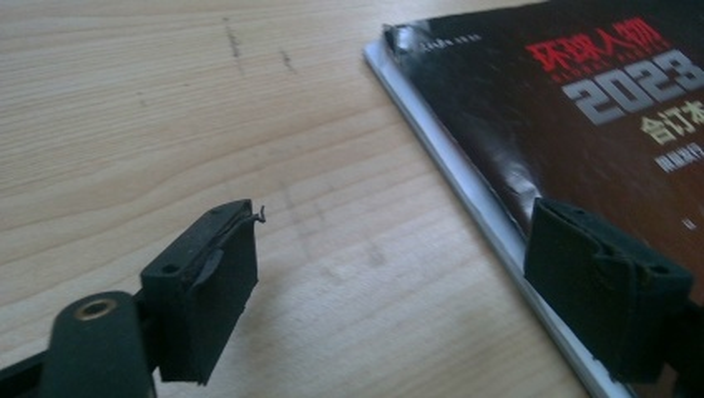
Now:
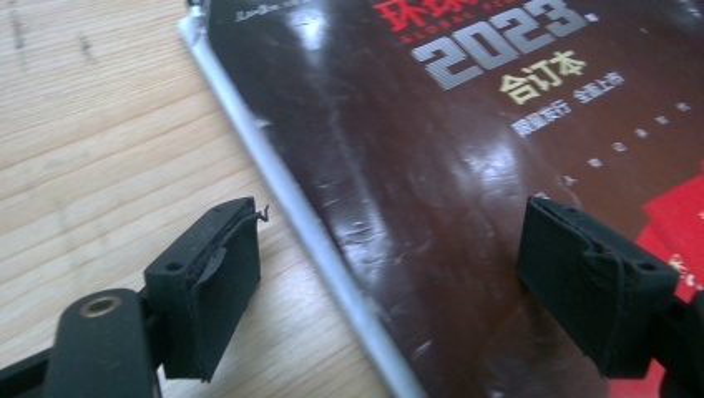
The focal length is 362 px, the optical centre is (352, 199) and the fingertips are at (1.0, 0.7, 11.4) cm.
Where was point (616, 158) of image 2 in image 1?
out of view
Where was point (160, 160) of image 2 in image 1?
[358, 157]
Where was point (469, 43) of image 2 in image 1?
[609, 87]
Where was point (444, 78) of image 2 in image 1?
[592, 115]
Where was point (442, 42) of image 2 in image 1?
[586, 84]
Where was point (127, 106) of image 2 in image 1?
[325, 111]
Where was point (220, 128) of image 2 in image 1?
[404, 137]
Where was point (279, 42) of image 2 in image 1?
[457, 71]
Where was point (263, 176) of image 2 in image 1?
[450, 180]
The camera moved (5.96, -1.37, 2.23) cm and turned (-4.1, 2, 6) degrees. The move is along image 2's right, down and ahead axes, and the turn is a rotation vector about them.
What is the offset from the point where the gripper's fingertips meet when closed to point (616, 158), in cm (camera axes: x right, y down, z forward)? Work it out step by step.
Same point in image 1: out of view, so can't triangulate
Depth ≈ 12.2 cm
Right of the camera = (x - centre x) * depth / focal length = (616 - 352) * 12.2 / 362 = 8.9 cm
Down from the camera = (y - centre y) * depth / focal length = (158 - 199) * 12.2 / 362 = -1.4 cm
From the fingertips = (right, down, depth) - fingertips = (8.9, -1.4, 12.2) - (1.0, 0.7, 11.4) = (7.9, -2.1, 0.8) cm
Is that point where the fingertips would close? no
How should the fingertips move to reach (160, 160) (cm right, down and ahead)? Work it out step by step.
Same point in image 1: (358, 157)
Lens distortion: small
With the camera's turn undone = (358, 157) rotated by (4.1, -2, -6) degrees = (340, 131)
Shift in x = 340 - 160 = 180 px
Pixels from centre = 340 - 352 = -12 px
Depth = (focal length * move right - pixels from centre * move ahead) / shift = (362 * 5.96 - (-12) * 2.23) / 180 = (2157.52 - (-26.76)) / 180 = 2184.28 / 180 = 12.1 cm
Right of the camera = (x - centre x) * depth / focal length = (160 - 352) * 12.1 / 362 = -6.4 cm
Down from the camera = (y - centre y) * depth / focal length = (160 - 199) * 12.1 / 362 = -1.3 cm
From the fingertips = (right, down, depth) - fingertips = (-6.4, -1.3, 12.1) - (1.0, 0.7, 11.4) = (-7.4, -2.0, 0.7) cm
Is that point where the fingertips would close? no
